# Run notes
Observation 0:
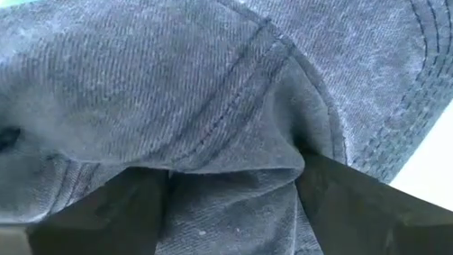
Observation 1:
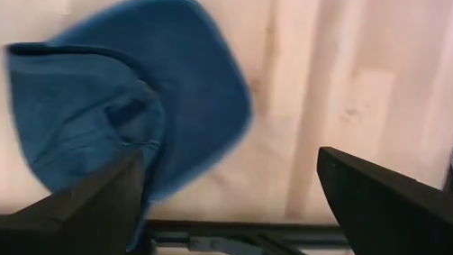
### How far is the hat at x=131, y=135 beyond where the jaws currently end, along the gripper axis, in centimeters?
Counting only the direction the gripper points, the hat at x=131, y=135 is ahead of the jaw tips by 15.7 cm.

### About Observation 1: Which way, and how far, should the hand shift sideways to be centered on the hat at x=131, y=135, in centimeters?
I need to move sideways to line up with the hat at x=131, y=135, and the move is 7.7 cm to the left.

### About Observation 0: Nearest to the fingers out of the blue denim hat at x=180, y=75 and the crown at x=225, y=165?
Comparing the blue denim hat at x=180, y=75 with the crown at x=225, y=165, the fingertips are nearer to the crown.

